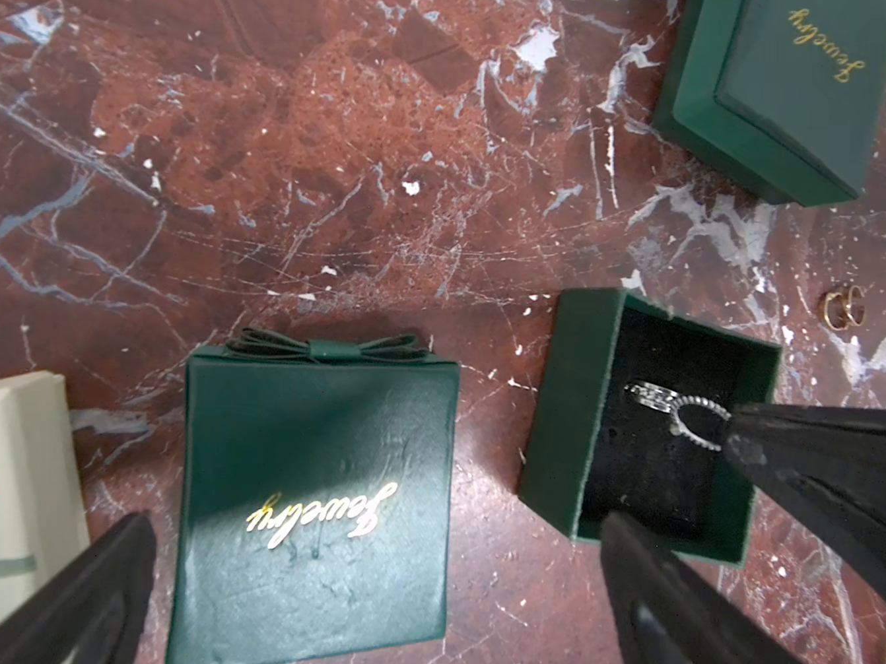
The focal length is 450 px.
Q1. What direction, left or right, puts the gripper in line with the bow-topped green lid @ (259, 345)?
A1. left

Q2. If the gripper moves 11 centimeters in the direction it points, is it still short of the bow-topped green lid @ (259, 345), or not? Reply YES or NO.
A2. NO

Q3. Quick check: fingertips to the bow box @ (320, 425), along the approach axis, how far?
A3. about 0.039 meters

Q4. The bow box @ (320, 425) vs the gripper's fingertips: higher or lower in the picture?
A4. higher

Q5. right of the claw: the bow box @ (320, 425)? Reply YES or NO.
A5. NO

